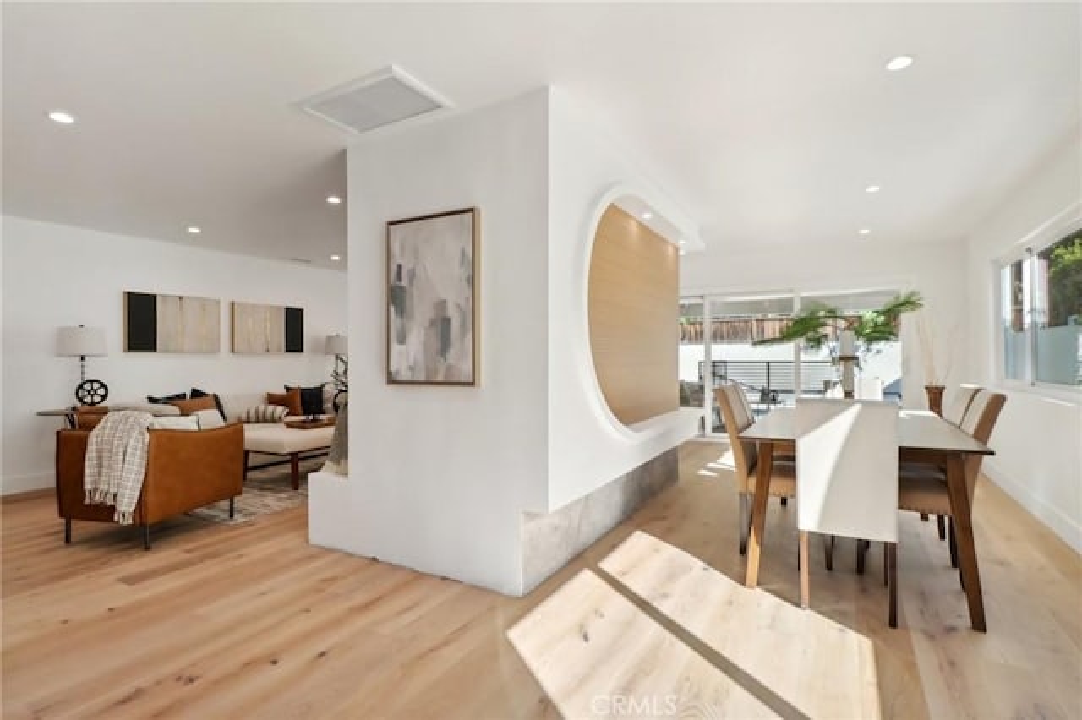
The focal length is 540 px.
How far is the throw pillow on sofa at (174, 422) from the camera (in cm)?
371.3
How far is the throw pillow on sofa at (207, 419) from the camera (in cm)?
472.3
